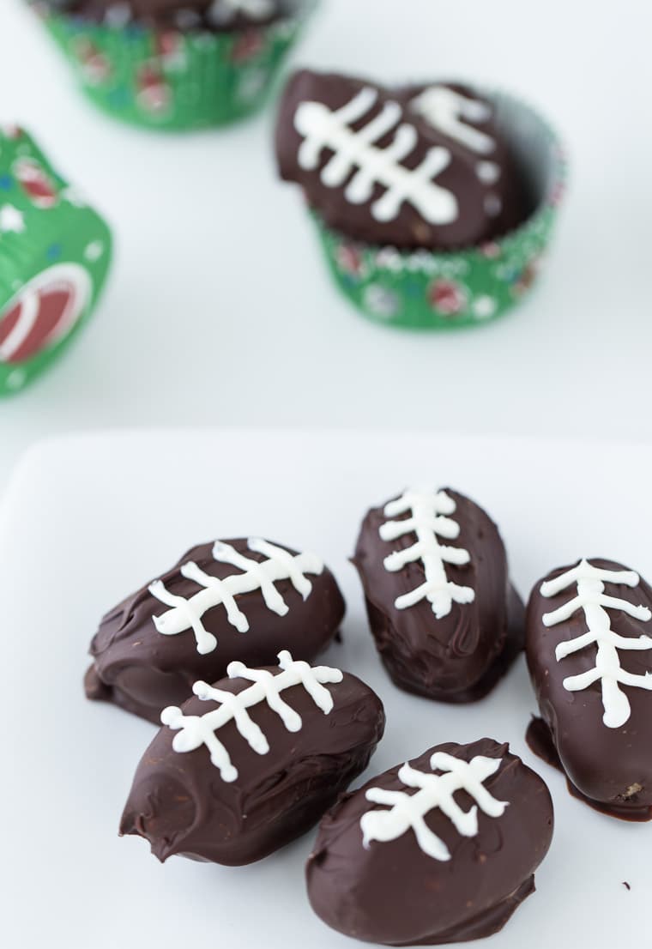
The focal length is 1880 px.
1. Work out which of the cupcake liner with football print near (462, 269) and the chocolate football candy near (251, 761) is closer to the camera.
Measured from the camera, the closer of the cupcake liner with football print near (462, 269) and the chocolate football candy near (251, 761) is the chocolate football candy.
2. Which one is deeper in the image, the surface at (108, 112) or the white icing lacing near (246, 701)?
Depth comparison of the white icing lacing near (246, 701) and the surface at (108, 112): the farther is the surface at (108, 112).
3. Okay, the surface at (257, 209) versus the surface at (154, 555): which one's closer to the camera?
Comparing the surface at (257, 209) and the surface at (154, 555), the smaller distance from the camera belongs to the surface at (154, 555).
4. Let me know the depth of the surface at (601, 572).
From the lens, the surface at (601, 572) is about 0.358 m away.
5. Could you work out the distance between the chocolate football candy near (251, 761) and the white icing lacing near (246, 701)?
distance from the chocolate football candy near (251, 761) to the white icing lacing near (246, 701) is roughly 0.011 m
